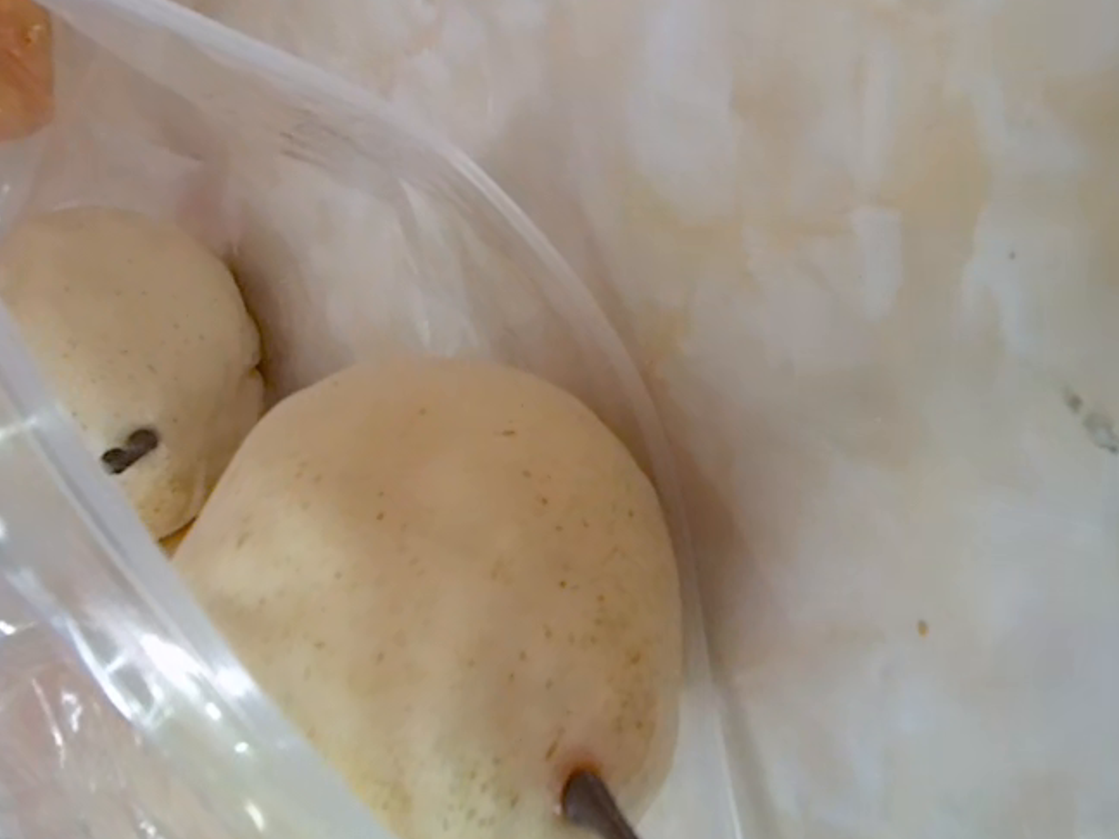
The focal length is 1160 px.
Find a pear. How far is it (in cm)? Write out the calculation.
Position in the image: (423, 556)
Edge pixels: (290, 396), (650, 797)
Size in the image = √((650 − 290)² + (797 − 396)²) = 539 px
Physical size ≈ 6.5 cm
Depth = focal length × physical size ÷ size in the image = 1160 × 6.5 ÷ 539 = 14.0 cm
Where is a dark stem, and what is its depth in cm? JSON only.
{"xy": [584, 801], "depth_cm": 12.4}
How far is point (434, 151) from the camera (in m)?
0.20
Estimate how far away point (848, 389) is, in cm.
14.3
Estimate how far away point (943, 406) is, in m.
0.13
